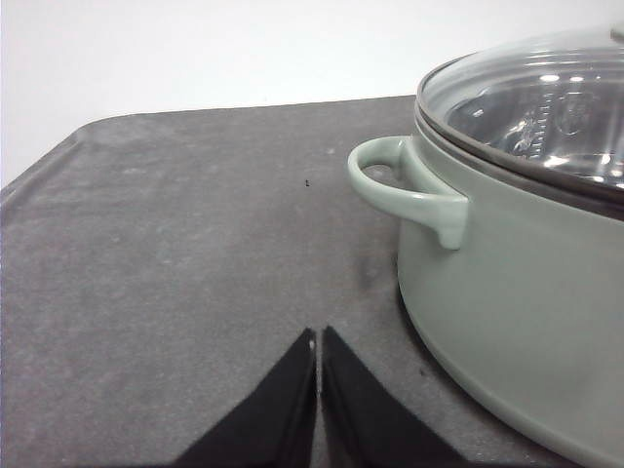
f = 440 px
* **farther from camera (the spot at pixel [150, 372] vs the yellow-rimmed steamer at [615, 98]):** Not in frame
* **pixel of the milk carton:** Not in the image
